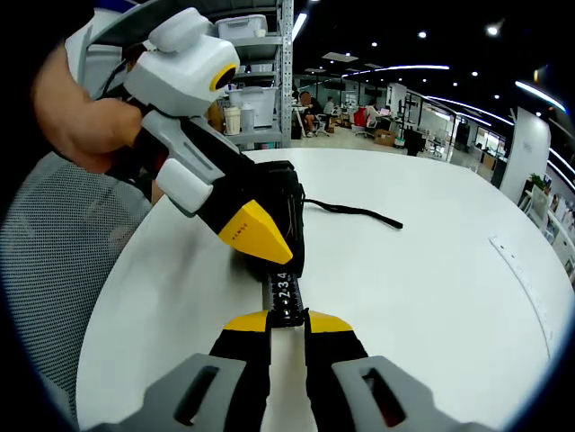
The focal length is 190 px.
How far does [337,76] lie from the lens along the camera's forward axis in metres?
4.640

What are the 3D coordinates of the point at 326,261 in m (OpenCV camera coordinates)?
(0.035, 0.038, 0.180)

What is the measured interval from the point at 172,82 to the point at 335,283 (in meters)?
0.198

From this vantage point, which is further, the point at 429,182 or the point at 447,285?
the point at 429,182

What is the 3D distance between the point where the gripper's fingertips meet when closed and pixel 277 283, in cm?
2.5

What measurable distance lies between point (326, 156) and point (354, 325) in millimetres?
414

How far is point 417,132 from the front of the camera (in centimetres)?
349.8

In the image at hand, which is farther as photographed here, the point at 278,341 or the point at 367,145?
the point at 367,145

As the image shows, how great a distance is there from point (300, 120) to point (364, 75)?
3478 millimetres

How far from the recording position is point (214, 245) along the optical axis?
0.195 m

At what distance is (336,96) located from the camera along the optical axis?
4.892m

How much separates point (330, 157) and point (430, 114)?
20.094 ft

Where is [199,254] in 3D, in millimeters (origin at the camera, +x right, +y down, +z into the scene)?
(-97, 34, 183)

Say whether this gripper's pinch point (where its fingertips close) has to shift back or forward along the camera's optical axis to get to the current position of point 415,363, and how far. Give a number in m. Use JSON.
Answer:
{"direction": "back", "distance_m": 0.037}

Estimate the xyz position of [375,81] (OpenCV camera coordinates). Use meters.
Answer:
(2.780, -4.547, 4.439)

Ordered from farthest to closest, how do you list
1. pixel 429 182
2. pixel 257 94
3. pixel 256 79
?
pixel 256 79, pixel 257 94, pixel 429 182

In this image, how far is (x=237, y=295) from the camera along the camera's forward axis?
0.481 feet

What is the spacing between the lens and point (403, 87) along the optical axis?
406.8cm

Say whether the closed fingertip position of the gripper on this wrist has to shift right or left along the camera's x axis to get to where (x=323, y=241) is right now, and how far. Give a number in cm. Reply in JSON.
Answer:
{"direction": "right", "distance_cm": 3.2}

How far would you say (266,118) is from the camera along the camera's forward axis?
40.06 inches

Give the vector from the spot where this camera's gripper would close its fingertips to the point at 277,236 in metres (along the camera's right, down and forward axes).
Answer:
(-0.013, -0.052, 0.001)

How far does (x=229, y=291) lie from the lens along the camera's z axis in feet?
0.492

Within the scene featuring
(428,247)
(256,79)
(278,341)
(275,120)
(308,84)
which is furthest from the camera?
(308,84)

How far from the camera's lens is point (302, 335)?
12.0cm

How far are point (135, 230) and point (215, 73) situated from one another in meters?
0.267

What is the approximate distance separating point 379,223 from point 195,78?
0.248 m

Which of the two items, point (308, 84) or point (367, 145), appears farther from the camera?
point (308, 84)
